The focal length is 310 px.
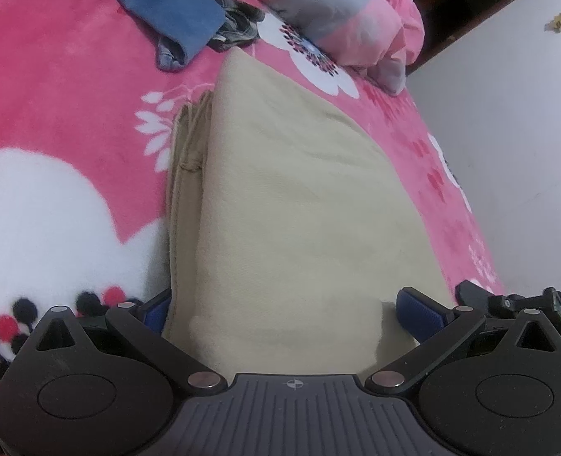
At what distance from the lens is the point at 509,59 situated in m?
1.29

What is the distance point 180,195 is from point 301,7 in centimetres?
45.2

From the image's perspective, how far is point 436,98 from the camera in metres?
1.69

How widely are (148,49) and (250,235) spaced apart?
193 mm

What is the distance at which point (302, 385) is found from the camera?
6.3 cm

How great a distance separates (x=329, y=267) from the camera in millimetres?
145

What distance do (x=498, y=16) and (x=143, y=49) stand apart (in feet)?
7.77

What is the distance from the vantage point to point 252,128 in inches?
6.37

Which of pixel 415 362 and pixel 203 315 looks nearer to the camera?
pixel 415 362

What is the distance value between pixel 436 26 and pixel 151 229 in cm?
267.2

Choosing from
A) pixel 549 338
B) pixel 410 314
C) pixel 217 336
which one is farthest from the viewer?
pixel 410 314

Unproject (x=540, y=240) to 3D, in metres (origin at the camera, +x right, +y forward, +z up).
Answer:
(1.199, 1.062, -0.074)

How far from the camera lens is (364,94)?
536mm

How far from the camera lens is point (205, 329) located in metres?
0.10

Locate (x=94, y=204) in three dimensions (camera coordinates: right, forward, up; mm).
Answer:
(-89, 129, 10)

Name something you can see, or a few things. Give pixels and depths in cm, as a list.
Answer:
- wall (524, 130): 119.9 cm

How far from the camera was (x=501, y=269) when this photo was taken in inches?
47.25

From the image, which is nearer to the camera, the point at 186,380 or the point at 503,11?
the point at 186,380
